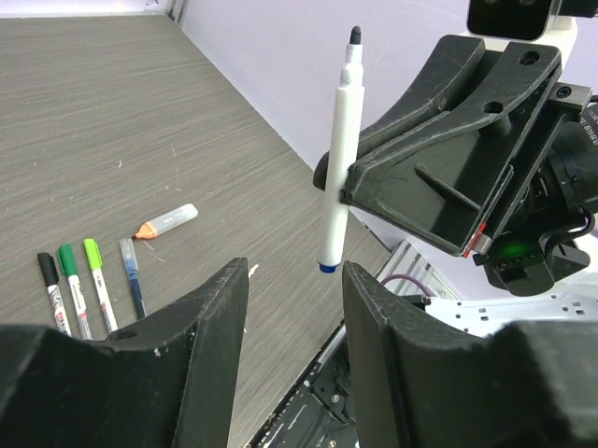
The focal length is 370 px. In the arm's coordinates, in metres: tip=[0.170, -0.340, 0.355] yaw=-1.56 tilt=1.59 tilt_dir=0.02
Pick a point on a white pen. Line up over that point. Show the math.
White pen: at (349, 92)
Where the gripper would land: (293, 267)
Gap right in the image ~ -0.018 m (measured in the arm's xy plane; from this camera angle, the point appears right of the landing spot)
Gap up in the image ~ 0.019 m
Image right, in the arm's axes = (cos(yaw), sin(yaw)) = (cos(-1.56), sin(-1.56)) = (0.011, -1.000)
Image up, in the arm's axes = (-sin(yaw), cos(yaw)) = (1.000, 0.011)
Move = gap right * image right + gap up * image up = -0.018 * (0.011, -1.000) + 0.019 * (1.000, 0.011) = (0.019, 0.018) m
Goal = tip + move = (0.170, -0.340) + (0.019, 0.018) = (0.189, -0.322) m
Distance to move = sqrt(0.019**2 + 0.018**2) = 0.026 m
Lined up already (within 0.02 m)? 0.026 >= 0.02, so no
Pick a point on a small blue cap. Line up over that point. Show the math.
Small blue cap: at (329, 270)
Where the gripper would land: (293, 267)
Gap right in the image ~ 0.012 m
Gap up in the image ~ -0.002 m
Image right, in the arm's axes = (cos(yaw), sin(yaw)) = (cos(-1.56), sin(-1.56)) = (0.011, -1.000)
Image up, in the arm's axes = (-sin(yaw), cos(yaw)) = (1.000, 0.011)
Move = gap right * image right + gap up * image up = 0.012 * (0.011, -1.000) + (-0.002) * (1.000, 0.011) = (-0.002, -0.012) m
Goal = tip + move = (0.170, -0.340) + (-0.002, -0.012) = (0.168, -0.352) m
Distance to move = sqrt((-0.002)**2 + (-0.012)**2) = 0.012 m
Lined up already (within 0.02 m)? 0.012 < 0.02, so yes
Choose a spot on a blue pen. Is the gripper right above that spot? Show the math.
Blue pen: at (129, 260)
Where the gripper would land: (293, 267)
Gap right in the image ~ -0.056 m
Gap up in the image ~ 0.178 m
Image right, in the arm's axes = (cos(yaw), sin(yaw)) = (cos(-1.56), sin(-1.56)) = (0.011, -1.000)
Image up, in the arm's axes = (-sin(yaw), cos(yaw)) = (1.000, 0.011)
Move = gap right * image right + gap up * image up = -0.056 * (0.011, -1.000) + 0.178 * (1.000, 0.011) = (0.177, 0.058) m
Goal = tip + move = (0.170, -0.340) + (0.177, 0.058) = (0.347, -0.282) m
Distance to move = sqrt(0.177**2 + 0.058**2) = 0.186 m
Lined up (within 0.02 m)? 0.186 >= 0.02, so no
